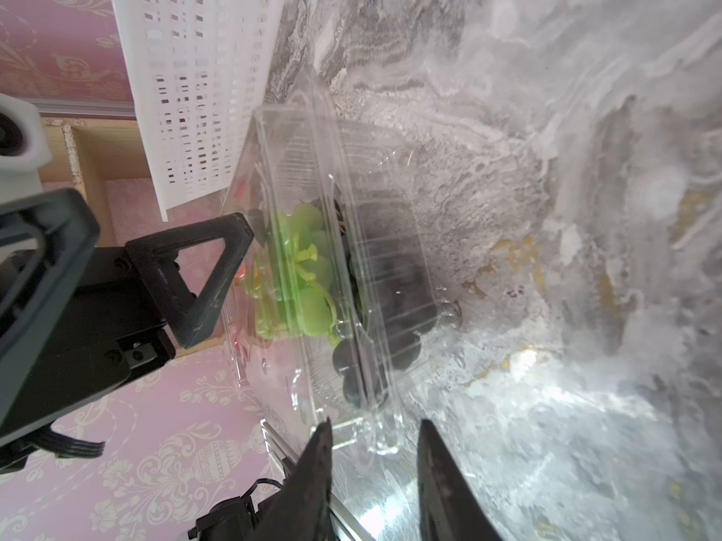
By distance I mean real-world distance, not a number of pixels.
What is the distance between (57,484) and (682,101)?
2.989ft

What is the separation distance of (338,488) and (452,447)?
239 millimetres

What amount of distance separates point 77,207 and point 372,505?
29.0 centimetres

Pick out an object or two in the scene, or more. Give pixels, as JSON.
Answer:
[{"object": "clear container", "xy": [303, 154]}]

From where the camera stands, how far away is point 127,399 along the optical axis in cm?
64.7

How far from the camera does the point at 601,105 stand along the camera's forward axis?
3.20 inches

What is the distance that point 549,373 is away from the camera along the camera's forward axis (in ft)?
0.36

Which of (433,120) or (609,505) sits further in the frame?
(433,120)

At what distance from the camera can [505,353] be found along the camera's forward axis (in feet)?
0.41

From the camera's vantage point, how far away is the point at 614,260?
86 millimetres

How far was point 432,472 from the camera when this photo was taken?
2.82 inches

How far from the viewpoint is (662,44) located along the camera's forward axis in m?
0.07

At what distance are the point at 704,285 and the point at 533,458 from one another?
0.09 meters

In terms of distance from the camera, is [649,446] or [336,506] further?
[336,506]

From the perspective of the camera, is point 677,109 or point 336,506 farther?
point 336,506

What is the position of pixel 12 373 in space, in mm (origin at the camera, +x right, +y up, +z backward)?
(-102, -28, -93)

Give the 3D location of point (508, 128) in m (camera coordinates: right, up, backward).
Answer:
(0.052, 0.047, -0.104)

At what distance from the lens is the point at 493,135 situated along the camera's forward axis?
11.0 cm
